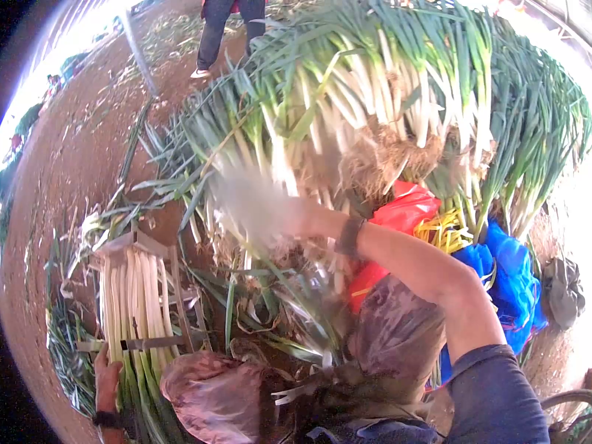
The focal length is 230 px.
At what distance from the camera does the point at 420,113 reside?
552mm

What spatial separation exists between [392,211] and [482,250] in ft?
1.297

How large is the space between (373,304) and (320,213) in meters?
0.207

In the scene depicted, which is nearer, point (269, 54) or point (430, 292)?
point (430, 292)

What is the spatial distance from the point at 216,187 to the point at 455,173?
833 mm

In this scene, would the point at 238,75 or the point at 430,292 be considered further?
the point at 238,75

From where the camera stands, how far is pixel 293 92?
2.213 feet

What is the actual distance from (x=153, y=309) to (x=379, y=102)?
881 mm

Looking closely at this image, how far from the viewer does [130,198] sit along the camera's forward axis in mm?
980

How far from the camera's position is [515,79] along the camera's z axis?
413mm

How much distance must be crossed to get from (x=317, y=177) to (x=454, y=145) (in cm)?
45.5

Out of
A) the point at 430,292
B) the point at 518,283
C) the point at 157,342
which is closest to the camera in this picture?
the point at 430,292

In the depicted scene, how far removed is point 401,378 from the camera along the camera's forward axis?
0.334 m

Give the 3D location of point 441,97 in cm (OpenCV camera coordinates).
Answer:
(45.2, -41.5, 54.6)

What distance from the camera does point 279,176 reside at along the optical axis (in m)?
0.628

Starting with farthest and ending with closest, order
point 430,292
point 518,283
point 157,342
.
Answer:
point 518,283
point 157,342
point 430,292

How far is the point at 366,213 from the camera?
2.260ft

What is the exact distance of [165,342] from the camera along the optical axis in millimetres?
501

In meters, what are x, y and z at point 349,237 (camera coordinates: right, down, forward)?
(0.082, 0.024, 0.343)

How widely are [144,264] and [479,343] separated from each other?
30.55 inches

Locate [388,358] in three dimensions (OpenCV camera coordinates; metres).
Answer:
(0.165, 0.264, 0.350)

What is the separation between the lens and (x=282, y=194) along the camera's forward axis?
24.83 inches
